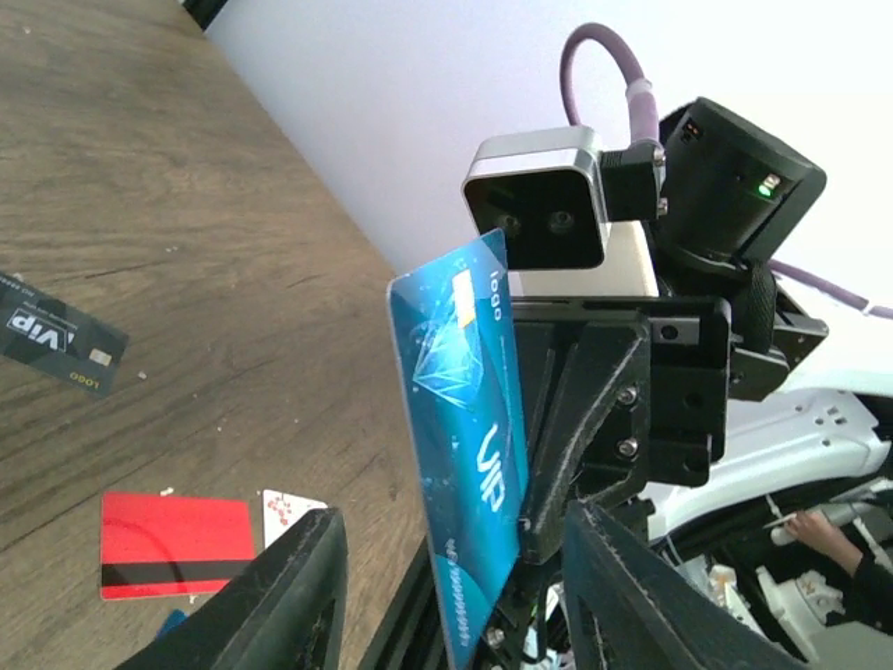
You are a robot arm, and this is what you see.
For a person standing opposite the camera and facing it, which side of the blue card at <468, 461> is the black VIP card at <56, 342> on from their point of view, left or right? Right.
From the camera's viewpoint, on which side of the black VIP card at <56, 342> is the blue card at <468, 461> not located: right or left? Left.
